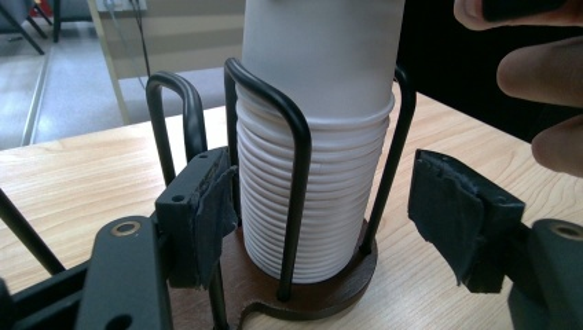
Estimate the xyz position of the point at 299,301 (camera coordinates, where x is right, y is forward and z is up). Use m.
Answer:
(0.004, 0.169, -0.078)

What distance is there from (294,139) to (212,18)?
1.401 m

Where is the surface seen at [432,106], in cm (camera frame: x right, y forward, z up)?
(20.3, 42.8, 8.5)

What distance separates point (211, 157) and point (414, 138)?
314mm

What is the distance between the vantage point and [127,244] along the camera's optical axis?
0.202ft

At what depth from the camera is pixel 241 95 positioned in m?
0.117

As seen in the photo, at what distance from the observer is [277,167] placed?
118 mm

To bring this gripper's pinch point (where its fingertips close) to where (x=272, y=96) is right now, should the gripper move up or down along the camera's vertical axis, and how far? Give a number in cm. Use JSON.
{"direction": "up", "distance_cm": 2.8}

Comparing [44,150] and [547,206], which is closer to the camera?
[547,206]

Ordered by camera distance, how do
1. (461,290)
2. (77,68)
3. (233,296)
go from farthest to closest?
1. (77,68)
2. (461,290)
3. (233,296)

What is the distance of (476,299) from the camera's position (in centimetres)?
18.9

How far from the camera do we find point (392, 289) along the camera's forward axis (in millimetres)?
191

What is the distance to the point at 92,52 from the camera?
96.97 inches

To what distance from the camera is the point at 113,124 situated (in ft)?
5.155

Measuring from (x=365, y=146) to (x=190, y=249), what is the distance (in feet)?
0.241

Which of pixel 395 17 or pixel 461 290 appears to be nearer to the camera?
pixel 395 17

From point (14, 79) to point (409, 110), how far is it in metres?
2.679

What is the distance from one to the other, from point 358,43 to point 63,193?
0.266 m

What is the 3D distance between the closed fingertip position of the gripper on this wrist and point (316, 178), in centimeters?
0.5

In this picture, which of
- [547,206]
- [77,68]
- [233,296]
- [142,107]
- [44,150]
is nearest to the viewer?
[233,296]

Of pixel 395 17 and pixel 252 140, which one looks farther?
pixel 252 140

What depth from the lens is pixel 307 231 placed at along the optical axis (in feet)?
0.479

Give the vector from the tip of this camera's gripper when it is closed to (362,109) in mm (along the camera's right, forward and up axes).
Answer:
(14, -12, 26)

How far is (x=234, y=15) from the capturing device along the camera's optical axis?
1.344 m

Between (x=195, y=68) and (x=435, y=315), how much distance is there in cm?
141.2

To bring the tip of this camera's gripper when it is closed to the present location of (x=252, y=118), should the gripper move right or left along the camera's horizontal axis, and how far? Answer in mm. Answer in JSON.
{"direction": "left", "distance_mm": 25}

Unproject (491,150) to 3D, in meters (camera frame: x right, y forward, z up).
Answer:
(0.229, 0.339, 0.017)
